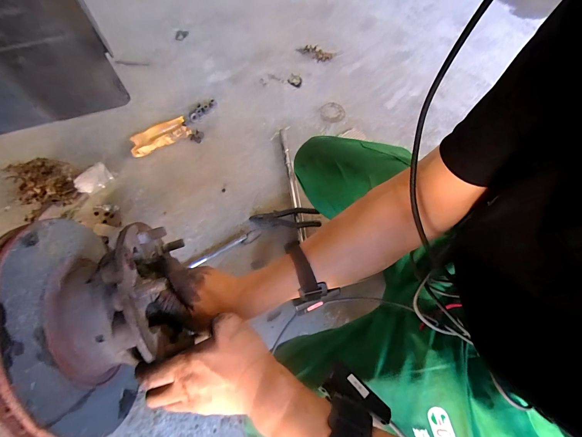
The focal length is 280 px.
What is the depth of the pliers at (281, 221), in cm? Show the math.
Opposite edges: (249, 220), (319, 212)
Actual size across the line of sight ≈ 19.3 cm
Size in pixels = √((319 − 249)² + (220 − 212)²) = 70 px
Distance from the camera = focal length × actual size ÷ size in pixels = 280 × 19.3 ÷ 70 = 77.2 cm
